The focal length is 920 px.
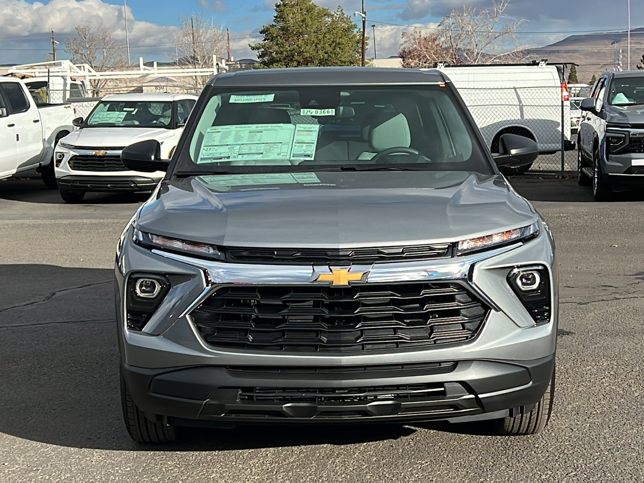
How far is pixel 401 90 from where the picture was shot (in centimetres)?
532

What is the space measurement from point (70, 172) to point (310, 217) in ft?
38.3

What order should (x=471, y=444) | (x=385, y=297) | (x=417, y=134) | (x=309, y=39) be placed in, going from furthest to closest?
(x=309, y=39) > (x=417, y=134) > (x=471, y=444) > (x=385, y=297)

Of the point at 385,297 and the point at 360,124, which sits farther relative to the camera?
the point at 360,124

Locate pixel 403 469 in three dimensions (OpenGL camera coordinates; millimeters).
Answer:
(345, -969, -3905)

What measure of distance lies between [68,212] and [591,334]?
975cm

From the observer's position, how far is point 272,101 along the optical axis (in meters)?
5.26

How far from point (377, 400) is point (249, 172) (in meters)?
1.69

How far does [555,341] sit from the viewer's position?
12.3 feet

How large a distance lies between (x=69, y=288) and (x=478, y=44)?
62.3m

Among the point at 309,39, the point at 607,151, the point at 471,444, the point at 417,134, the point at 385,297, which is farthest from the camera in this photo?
the point at 309,39

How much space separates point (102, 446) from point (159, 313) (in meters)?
0.98

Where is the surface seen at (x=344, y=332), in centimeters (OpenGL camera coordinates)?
(9, -35, -350)

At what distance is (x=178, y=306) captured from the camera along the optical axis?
11.6 ft

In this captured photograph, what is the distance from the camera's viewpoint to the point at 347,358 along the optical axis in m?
3.47

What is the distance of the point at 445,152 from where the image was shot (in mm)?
4986

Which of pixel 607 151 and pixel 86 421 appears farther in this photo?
pixel 607 151

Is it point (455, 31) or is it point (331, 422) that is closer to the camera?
point (331, 422)

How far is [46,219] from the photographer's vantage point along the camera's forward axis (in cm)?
1313

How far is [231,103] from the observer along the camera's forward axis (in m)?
5.30

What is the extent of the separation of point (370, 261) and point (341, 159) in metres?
1.56

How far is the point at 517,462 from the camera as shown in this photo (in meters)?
3.95

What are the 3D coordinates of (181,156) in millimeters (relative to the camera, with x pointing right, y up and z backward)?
(-757, 459, -4980)
